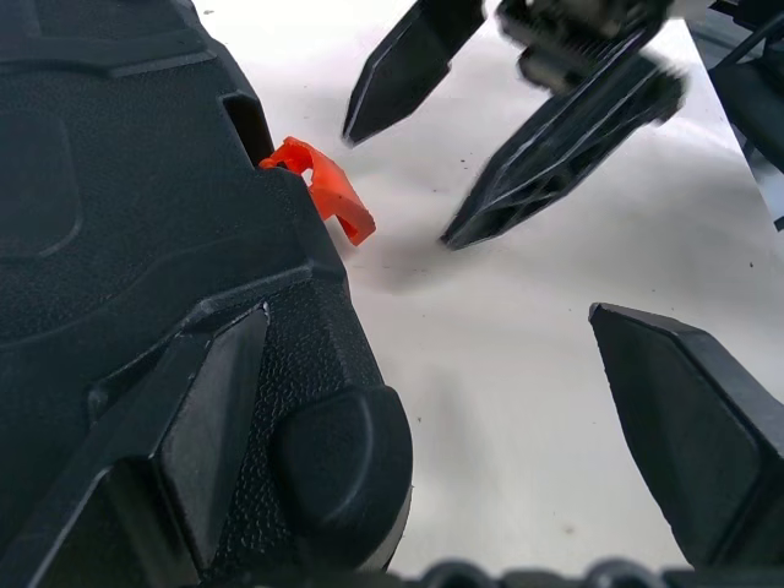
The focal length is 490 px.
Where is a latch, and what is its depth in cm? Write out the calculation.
Pixel: (324, 191)
Edges: (278, 148), (374, 229)
Span in pixels = sqrt((374 - 278)^2 + (229 - 148)^2) = 126 px
Real span ≈ 4.4 cm
Depth = focal length * real span / span in pixels = 490 * 4.4 / 126 = 17.1 cm
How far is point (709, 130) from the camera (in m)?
0.276
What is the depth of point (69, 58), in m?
0.151
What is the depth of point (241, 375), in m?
0.087
